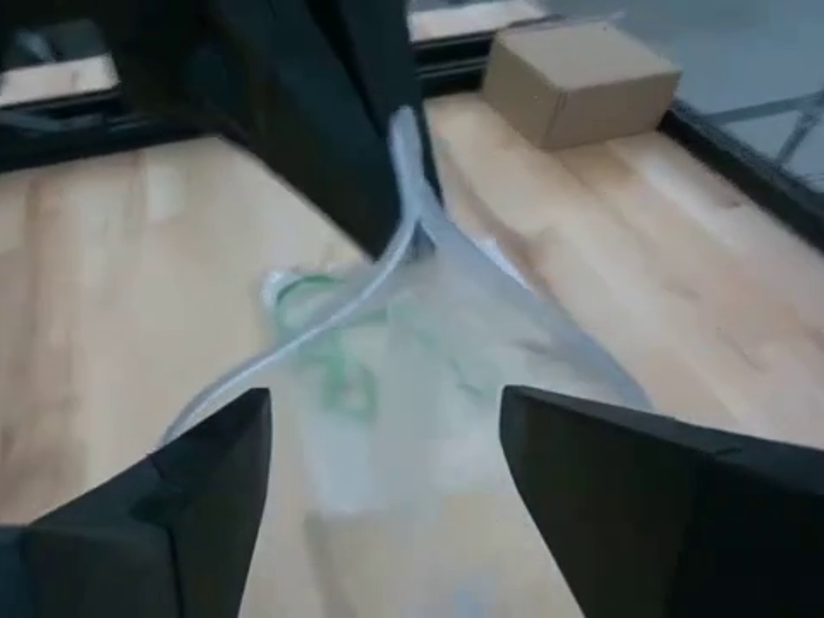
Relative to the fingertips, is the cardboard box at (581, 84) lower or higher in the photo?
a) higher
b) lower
a
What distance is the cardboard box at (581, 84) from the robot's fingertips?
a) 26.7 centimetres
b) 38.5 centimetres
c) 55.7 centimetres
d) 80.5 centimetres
b
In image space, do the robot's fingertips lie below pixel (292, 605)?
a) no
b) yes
a
